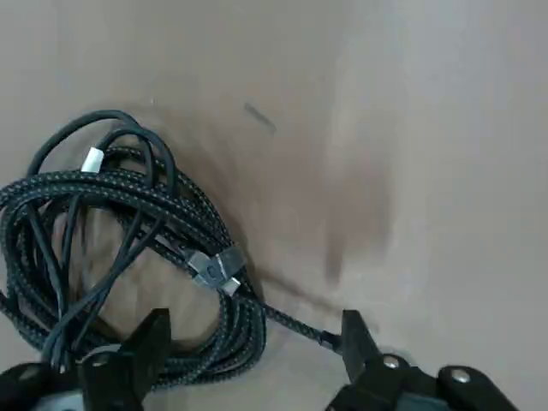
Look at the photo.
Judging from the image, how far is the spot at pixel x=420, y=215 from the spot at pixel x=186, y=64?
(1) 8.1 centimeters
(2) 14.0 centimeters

(2)

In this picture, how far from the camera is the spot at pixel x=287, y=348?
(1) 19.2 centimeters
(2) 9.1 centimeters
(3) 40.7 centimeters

(1)

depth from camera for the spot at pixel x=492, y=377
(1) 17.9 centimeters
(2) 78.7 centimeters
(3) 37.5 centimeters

(1)

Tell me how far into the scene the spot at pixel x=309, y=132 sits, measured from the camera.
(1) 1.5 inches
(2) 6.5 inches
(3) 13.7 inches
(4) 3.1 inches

(2)

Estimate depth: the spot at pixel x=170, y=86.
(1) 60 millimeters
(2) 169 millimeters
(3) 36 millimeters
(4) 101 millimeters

(2)

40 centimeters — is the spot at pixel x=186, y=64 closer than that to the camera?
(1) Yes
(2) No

(1)

